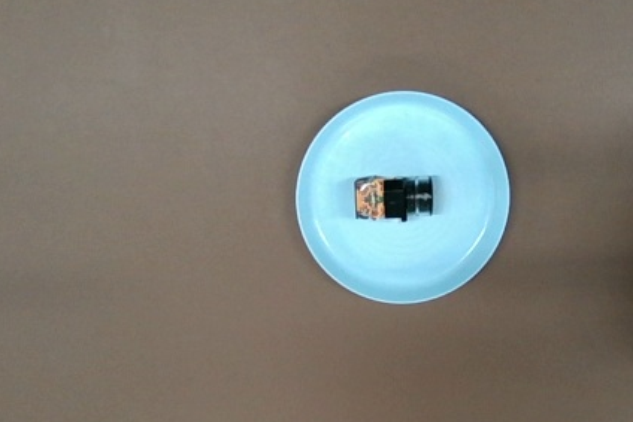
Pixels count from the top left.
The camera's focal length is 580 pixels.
Input: Do you know how wide the plate at (403, 266) is? Roughly is fine. Answer in a sentence.
Output: The real-world width of the plate at (403, 266) is close to 19cm.
Input: Camera-to-plate at (403, 266) range? Roughly is fine. Answer in a sentence.
Output: From the look of it, the plate at (403, 266) is 53cm from the camera.
Input: Quick one: depth of the switch at (390, 197)? Roughly is fine. Answer in a sentence.
Output: In this image, the depth of the switch at (390, 197) is roughly 49cm.
